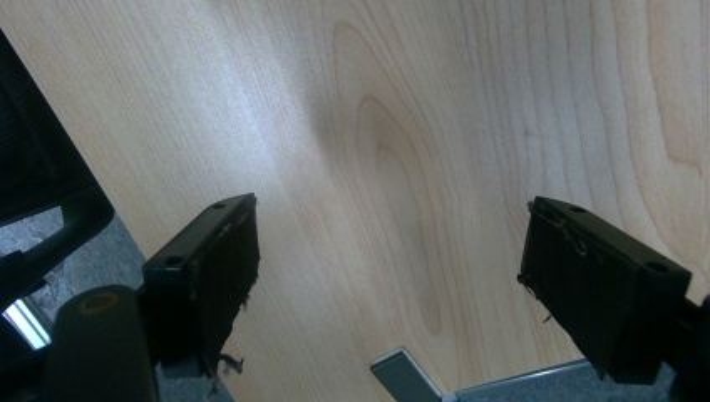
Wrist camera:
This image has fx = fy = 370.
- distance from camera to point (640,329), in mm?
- Somewhere near 66 millimetres.
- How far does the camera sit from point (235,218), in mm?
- It's roughly 89 millimetres from the lens.
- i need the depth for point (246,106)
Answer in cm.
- About 15.2 centimetres.
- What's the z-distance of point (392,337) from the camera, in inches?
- Around 7.6 inches.
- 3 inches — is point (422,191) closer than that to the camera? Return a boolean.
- false
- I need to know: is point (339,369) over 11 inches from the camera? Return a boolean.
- false
